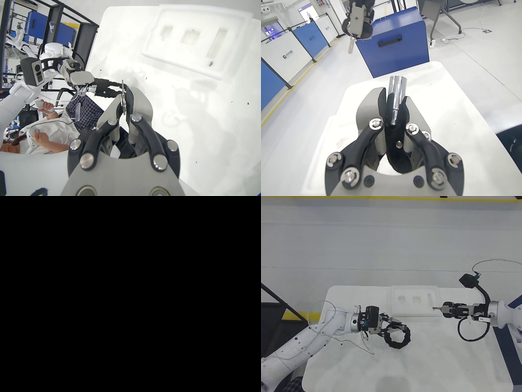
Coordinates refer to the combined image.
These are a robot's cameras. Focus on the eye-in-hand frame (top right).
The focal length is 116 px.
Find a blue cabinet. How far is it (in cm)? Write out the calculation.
Position in the image: (397, 39)
Opposite edges: (361, 53), (426, 32)
Span in the image = sqrt((426 - 361)**2 + (53 - 32)**2) = 68 px
True span ~ 39.7 cm
Distance = focal length * true span / span in the image = 116 * 39.7 / 68 = 67.7 cm
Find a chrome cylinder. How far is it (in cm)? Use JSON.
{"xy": [397, 95], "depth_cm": 12.3}
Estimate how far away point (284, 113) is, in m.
2.031
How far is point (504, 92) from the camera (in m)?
1.078
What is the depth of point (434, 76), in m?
0.572
